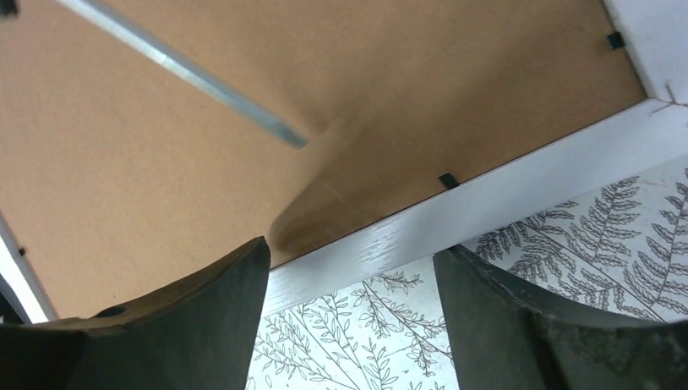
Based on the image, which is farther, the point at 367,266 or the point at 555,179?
the point at 367,266

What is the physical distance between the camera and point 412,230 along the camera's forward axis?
13.0 cm

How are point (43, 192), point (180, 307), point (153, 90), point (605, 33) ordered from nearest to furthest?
point (180, 307)
point (605, 33)
point (153, 90)
point (43, 192)

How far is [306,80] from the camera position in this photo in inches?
5.30

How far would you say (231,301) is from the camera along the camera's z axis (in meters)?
0.106

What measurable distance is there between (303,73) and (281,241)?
0.068 metres

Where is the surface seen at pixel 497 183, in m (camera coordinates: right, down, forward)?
(0.049, -0.004, 0.116)

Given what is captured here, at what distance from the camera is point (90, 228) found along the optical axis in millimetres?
196

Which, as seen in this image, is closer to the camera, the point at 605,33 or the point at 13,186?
the point at 605,33

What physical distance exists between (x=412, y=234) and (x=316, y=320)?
0.262ft

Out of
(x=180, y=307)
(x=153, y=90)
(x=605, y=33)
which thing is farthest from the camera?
(x=153, y=90)

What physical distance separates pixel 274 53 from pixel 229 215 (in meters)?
0.070

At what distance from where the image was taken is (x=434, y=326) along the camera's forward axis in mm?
160

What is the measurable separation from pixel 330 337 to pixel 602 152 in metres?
0.140

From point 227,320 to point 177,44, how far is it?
0.374 feet

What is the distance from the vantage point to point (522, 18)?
107mm

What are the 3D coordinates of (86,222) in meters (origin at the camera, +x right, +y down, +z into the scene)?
(-0.137, 0.015, 0.196)

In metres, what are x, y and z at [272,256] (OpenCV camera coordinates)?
(-0.031, 0.027, 0.158)

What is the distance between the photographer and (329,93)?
0.434 ft

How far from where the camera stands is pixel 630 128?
0.100 meters

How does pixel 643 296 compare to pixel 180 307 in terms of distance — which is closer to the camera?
pixel 180 307

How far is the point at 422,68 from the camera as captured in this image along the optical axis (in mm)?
120

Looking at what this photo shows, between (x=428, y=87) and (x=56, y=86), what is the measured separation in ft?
0.599
